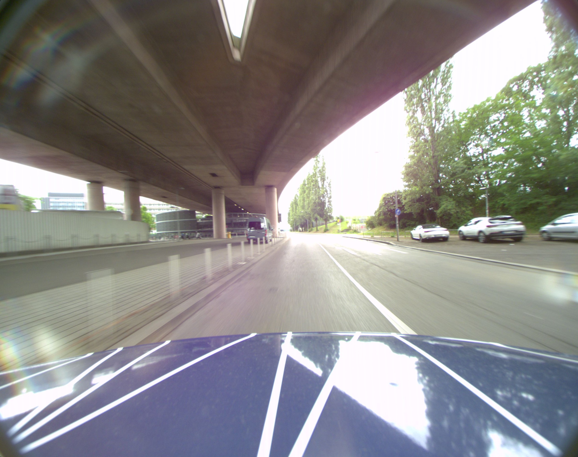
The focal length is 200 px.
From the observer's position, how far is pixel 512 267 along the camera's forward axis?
7.49m

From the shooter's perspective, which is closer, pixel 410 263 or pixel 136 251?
pixel 410 263

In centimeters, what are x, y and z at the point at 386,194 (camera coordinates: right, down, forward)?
(1416, -541, 2990)

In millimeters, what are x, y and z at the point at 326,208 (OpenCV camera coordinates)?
(10842, -6576, 60003)

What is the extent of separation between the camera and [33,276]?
21.3ft

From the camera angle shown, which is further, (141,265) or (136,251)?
(136,251)

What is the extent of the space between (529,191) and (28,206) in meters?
42.4

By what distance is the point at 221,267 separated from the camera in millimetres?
8618

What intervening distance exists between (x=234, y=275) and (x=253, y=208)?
61.0m

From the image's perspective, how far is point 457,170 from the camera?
2252 cm

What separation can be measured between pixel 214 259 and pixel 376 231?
28277mm

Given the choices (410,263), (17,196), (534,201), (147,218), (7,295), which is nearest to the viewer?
(7,295)

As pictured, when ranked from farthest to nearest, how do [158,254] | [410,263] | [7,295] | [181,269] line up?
[158,254], [410,263], [181,269], [7,295]

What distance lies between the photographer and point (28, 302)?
174 inches

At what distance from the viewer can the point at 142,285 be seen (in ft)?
19.6

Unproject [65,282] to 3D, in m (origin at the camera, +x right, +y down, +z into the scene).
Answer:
(-6.55, 1.51, 5.92)

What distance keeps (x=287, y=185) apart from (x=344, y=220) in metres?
27.2

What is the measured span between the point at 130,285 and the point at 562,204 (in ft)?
97.7

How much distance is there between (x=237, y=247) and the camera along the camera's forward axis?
17.1 m

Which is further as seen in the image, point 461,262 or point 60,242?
point 60,242

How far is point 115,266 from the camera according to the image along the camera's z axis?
8.29m

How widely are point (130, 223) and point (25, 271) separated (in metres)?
18.3

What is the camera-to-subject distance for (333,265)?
29.7ft
